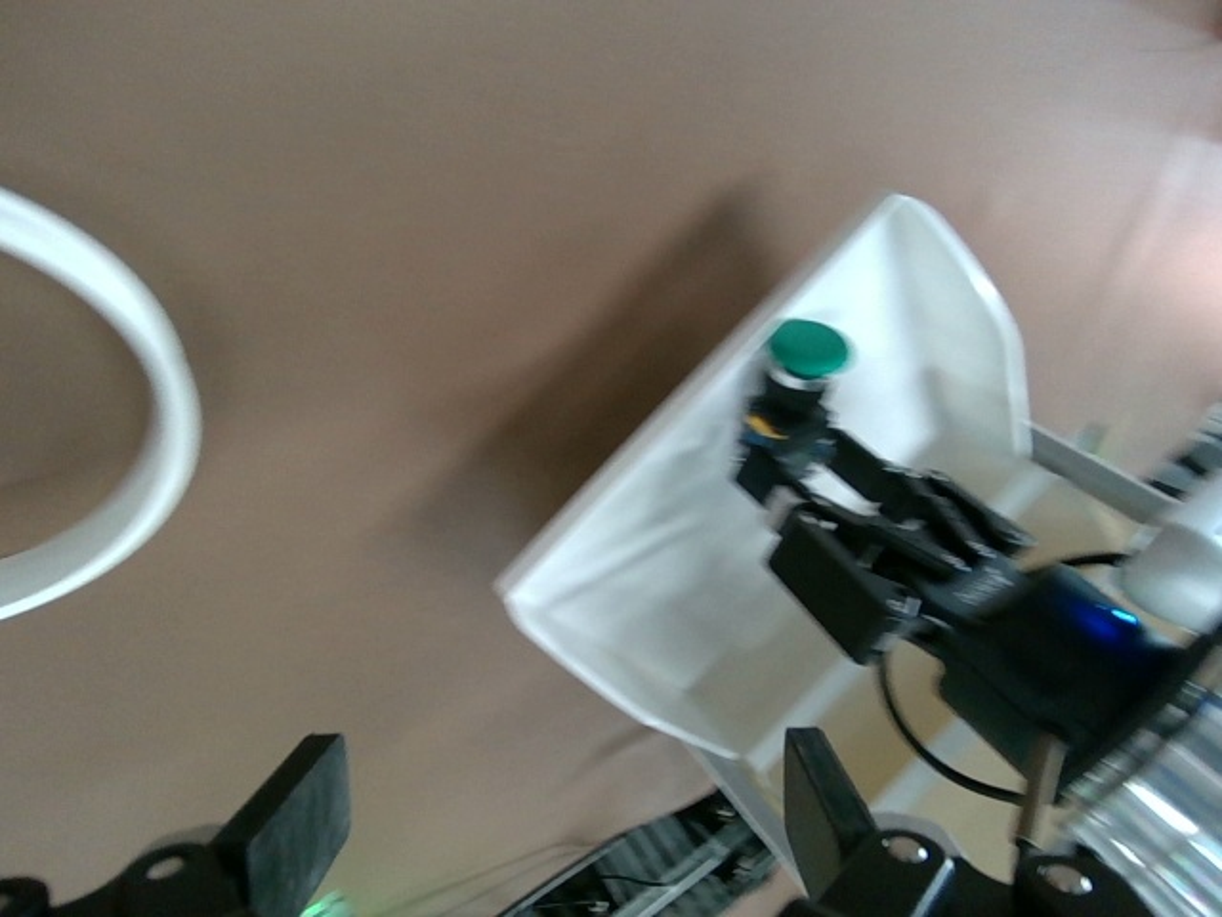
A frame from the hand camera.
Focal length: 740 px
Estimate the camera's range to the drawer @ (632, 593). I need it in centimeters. Close to 41.1 cm.
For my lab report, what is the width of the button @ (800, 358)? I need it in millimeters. Something like 37 mm.
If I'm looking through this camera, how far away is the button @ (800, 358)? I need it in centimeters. Approximately 32.4 cm.
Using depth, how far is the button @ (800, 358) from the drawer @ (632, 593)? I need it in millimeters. My estimate is 163 mm.
